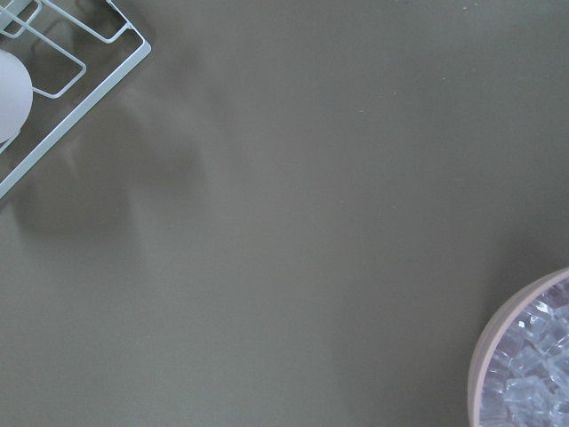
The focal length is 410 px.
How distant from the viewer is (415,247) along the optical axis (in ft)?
1.14

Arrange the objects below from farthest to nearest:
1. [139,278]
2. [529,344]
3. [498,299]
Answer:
[139,278], [498,299], [529,344]

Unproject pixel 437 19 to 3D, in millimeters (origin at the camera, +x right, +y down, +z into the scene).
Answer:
(133, -171, 358)

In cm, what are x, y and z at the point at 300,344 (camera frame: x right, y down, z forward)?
(1.3, 11.0, 35.5)

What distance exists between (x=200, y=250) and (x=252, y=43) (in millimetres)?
194

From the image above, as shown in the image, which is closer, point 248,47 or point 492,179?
point 492,179

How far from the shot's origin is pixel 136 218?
380mm

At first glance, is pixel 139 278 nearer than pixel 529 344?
No

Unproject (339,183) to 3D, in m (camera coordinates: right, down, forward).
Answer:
(0.047, -0.028, 0.359)

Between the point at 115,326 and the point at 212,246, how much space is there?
4.55 inches

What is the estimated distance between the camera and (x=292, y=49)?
37.2cm

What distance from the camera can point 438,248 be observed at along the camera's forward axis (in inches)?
13.63

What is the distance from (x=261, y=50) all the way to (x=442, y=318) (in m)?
0.28

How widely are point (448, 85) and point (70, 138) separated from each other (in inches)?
13.69

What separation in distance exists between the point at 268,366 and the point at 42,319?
0.22 meters

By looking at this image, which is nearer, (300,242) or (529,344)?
(529,344)

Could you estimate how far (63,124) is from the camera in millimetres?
383

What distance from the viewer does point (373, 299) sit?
0.35 meters

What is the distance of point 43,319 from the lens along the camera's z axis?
1.261 feet

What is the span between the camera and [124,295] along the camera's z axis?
0.38 meters

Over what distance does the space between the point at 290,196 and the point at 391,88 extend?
0.421 ft

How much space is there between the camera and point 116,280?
0.38 meters

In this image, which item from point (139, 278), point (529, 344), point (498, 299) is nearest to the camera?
point (529, 344)
